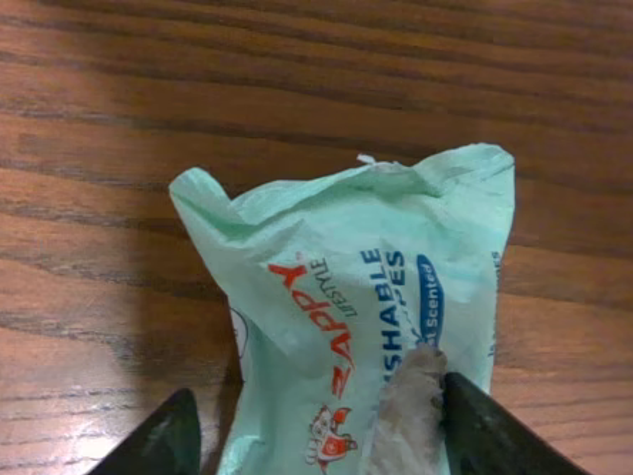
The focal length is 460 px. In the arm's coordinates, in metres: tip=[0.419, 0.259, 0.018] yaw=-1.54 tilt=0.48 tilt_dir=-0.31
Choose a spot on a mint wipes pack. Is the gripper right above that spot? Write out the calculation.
Mint wipes pack: at (354, 344)
Where the gripper would land: (305, 423)
Error right in the picture ≈ 0.010 m
Error up in the picture ≈ 0.017 m
Picture right, in the arm's axes = (cos(yaw), sin(yaw)) = (cos(-1.54), sin(-1.54)) = (0.031, -1.000)
Picture up, in the arm's axes = (-sin(yaw), cos(yaw)) = (1.000, 0.031)
Move = error right · picture right + error up · picture up = 0.010 · (0.031, -1.000) + 0.017 · (1.000, 0.031) = (0.017, -0.009) m
New position = tip + move = (0.419, 0.259) + (0.017, -0.009) = (0.436, 0.250) m
Length of the move = √(0.017² + (-0.009)²) = 0.019 m
Lined up (within 0.02 m)? 0.019 < 0.02, so yes
